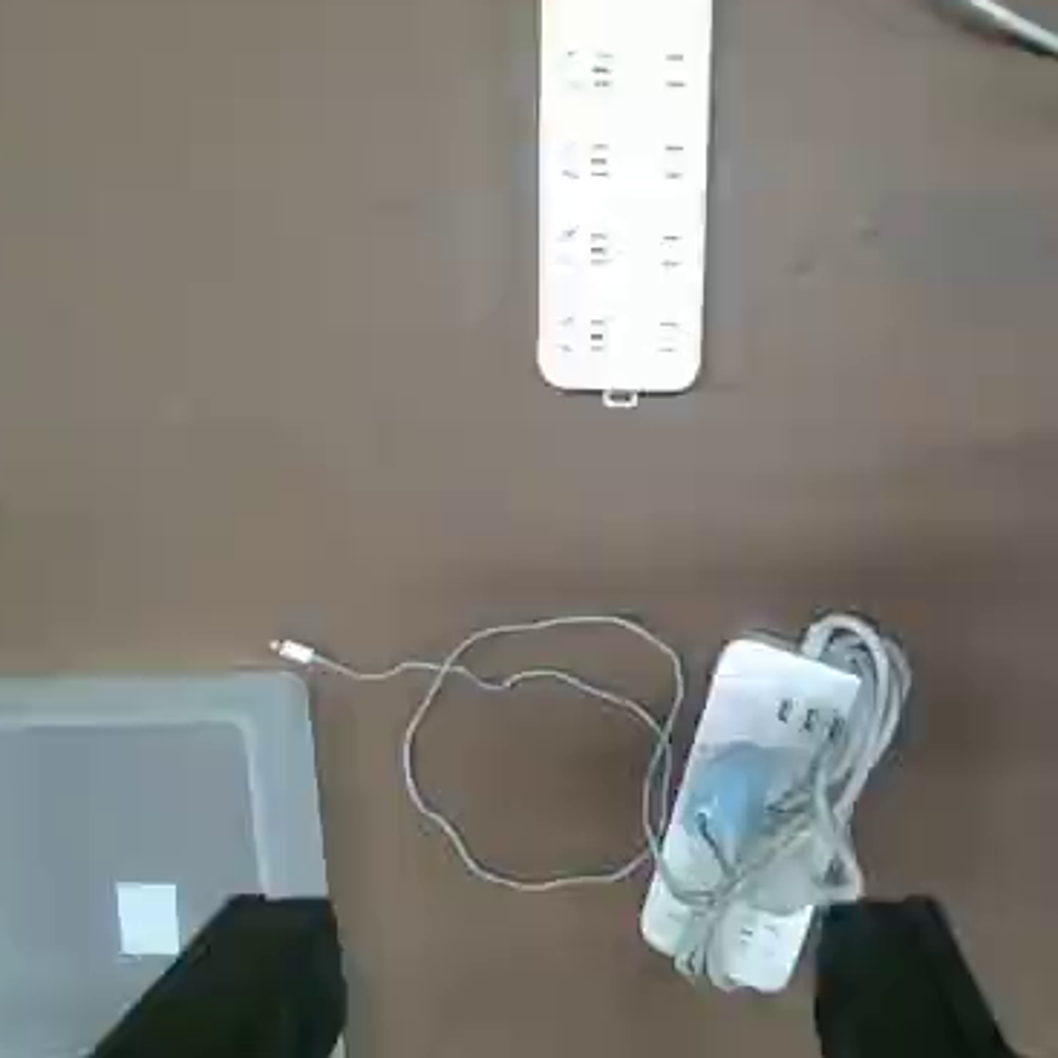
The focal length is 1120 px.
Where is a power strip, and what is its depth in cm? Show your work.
Pixel: (627, 165)
Edges: (540, 167), (707, 169)
Size in the image = sqrt((707 - 540)^2 + (169 - 167)^2) = 167 px
Physical size ≈ 8.0 cm
Distance = focal length * physical size / size in the image = 1120 * 8.0 / 167 = 53.7 cm
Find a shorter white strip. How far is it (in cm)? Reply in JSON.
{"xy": [762, 802], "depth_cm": 57.0}
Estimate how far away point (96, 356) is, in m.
0.582
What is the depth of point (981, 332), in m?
0.566
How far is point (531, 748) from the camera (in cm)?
61.9
